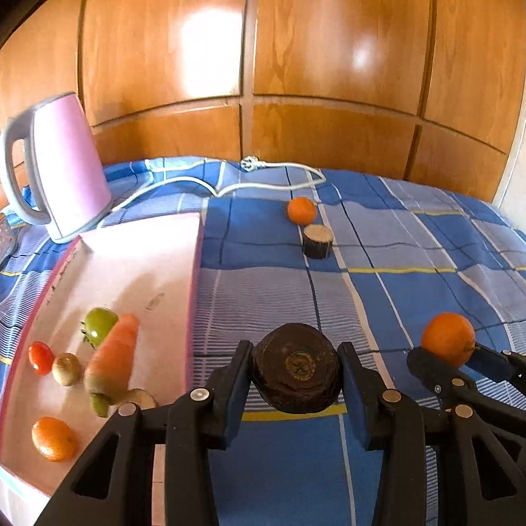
If this image were shown on a transparent display and viewed from its front, is the dark round fruit at column 295, row 367 to the left or right of the green tomato at column 99, row 320? Answer: Right.
Reading across the image the way English is read, which one comes earlier, the dark round fruit at column 295, row 367 or the green tomato at column 99, row 320? Answer: The green tomato.
A robot ignoring depth compares the image sizes of the green tomato at column 99, row 320 and the dark round fruit at column 295, row 367. Would it underestimate or overestimate the true size of the green tomato at column 99, row 320 relative to the dark round fruit at column 295, row 367? Answer: Underestimate.
To move the carrot to the centre of the picture, should it be slid left or right? Answer: Right.
Moving straight at a fixed speed, which of the dark round fruit at column 295, row 367 or the green tomato at column 99, row 320 would take the camera fewer seconds to touch? Answer: The dark round fruit.
Which side edge, right or left, would the pink-rimmed tray at column 138, row 267 leave the frame through if it took the longest horizontal path out? Answer: Right.
